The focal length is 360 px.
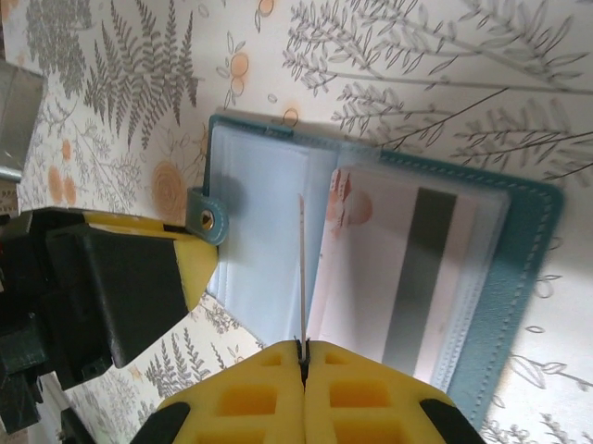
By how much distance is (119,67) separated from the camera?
0.832ft

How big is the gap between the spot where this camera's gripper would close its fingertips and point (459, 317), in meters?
0.054

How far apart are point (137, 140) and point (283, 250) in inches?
6.12

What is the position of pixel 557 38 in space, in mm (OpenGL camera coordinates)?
(71, 51, -98)

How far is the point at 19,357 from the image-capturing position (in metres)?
0.122

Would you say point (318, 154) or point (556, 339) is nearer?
point (556, 339)

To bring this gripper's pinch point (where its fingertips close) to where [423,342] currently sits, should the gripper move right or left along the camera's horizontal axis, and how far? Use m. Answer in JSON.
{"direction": "right", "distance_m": 0.041}

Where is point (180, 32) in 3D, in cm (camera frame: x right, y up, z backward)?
(-6.8, 10.8, -20.4)

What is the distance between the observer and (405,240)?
0.383 feet

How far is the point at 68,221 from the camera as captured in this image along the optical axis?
0.588ft

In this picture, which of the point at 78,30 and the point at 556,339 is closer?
the point at 556,339

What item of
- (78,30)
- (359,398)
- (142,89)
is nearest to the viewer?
(359,398)

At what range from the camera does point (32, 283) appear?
0.134 m

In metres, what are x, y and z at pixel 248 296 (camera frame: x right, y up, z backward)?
(-0.026, -0.038, -0.184)

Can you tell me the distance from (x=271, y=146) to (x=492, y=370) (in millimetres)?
120

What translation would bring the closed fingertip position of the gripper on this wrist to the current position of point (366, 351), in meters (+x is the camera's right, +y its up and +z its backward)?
(0.024, -0.014, -0.044)

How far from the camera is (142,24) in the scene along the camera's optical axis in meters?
0.227

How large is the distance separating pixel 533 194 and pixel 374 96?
2.49 inches

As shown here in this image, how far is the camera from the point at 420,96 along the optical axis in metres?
0.124

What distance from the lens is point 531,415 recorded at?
116 millimetres

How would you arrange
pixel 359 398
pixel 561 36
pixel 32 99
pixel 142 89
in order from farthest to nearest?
1. pixel 142 89
2. pixel 32 99
3. pixel 561 36
4. pixel 359 398

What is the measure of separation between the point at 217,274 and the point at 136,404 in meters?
0.203

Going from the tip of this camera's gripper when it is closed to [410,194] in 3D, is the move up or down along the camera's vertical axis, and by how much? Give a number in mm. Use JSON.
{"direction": "up", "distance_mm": 44}

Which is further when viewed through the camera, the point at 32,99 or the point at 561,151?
the point at 32,99

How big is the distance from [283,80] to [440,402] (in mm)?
141

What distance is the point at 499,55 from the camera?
10.8 cm

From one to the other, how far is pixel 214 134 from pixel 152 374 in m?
0.209
